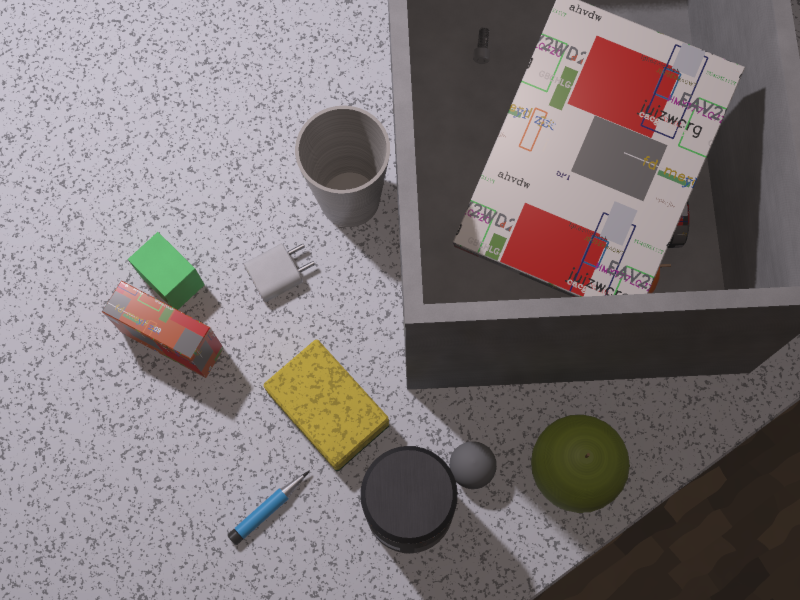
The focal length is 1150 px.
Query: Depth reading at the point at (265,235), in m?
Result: 1.049
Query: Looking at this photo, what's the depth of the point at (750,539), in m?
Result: 1.625
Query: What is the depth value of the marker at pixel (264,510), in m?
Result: 0.967
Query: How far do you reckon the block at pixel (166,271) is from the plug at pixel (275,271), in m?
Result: 0.095
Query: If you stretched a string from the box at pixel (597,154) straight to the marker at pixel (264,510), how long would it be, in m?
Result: 0.400
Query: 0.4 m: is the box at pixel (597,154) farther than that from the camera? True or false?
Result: True.
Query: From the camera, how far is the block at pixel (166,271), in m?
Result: 0.990
